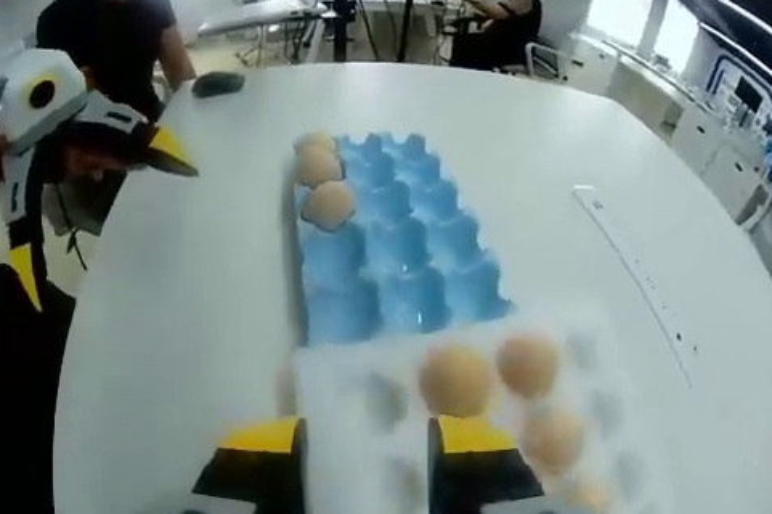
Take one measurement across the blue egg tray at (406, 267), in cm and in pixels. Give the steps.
True size ≈ 14.7 cm
Edge pixels: (298, 245), (477, 224)
Apparent size = √((477 − 298)² + (245 − 224)²) = 180 px
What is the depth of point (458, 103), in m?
0.518
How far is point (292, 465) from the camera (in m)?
0.071
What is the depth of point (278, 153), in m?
0.380
